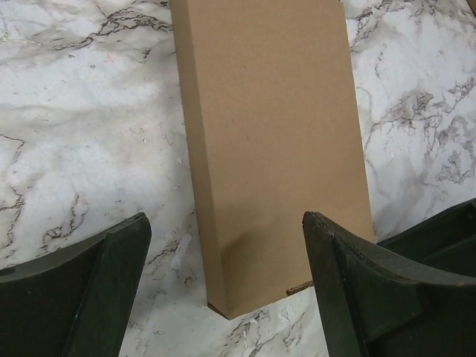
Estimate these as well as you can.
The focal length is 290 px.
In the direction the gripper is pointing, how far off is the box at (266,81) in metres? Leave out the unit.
0.08
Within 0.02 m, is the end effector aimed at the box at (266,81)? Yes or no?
No.
